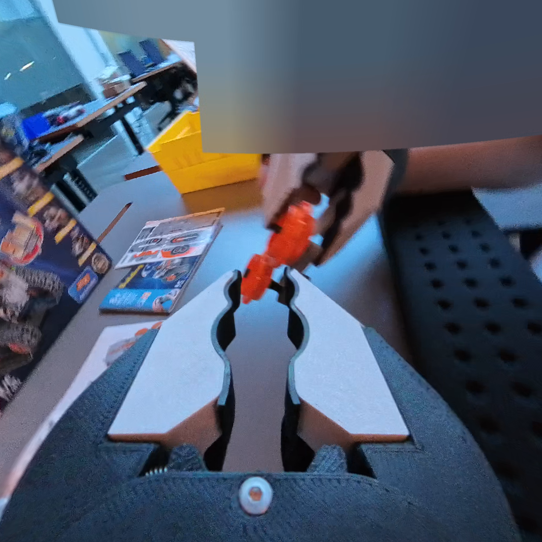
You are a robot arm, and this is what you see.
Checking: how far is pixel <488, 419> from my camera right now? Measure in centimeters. Around 15.7 cm.
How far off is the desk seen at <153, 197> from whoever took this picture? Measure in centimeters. Around 64.8 cm.
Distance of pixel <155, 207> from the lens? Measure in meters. Around 0.602 m.
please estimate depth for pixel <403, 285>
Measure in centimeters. Around 24.7 cm.
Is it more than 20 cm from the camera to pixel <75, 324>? Yes.
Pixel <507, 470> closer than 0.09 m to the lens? No.
